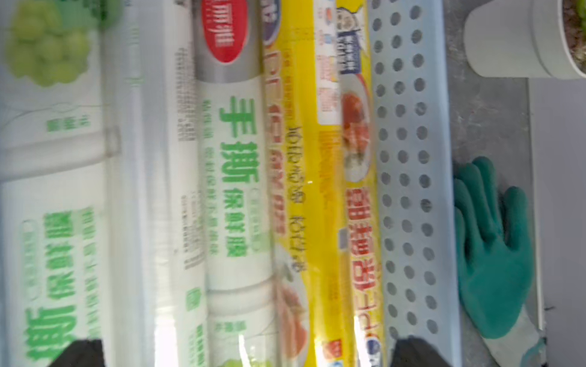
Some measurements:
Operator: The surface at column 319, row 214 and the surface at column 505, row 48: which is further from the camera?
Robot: the surface at column 505, row 48
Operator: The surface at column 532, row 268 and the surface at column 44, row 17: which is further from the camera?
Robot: the surface at column 532, row 268
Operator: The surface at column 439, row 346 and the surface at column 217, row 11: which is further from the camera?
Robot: the surface at column 439, row 346
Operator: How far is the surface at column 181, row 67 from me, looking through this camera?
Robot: about 194 millimetres
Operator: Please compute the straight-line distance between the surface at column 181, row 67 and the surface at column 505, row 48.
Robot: about 317 millimetres
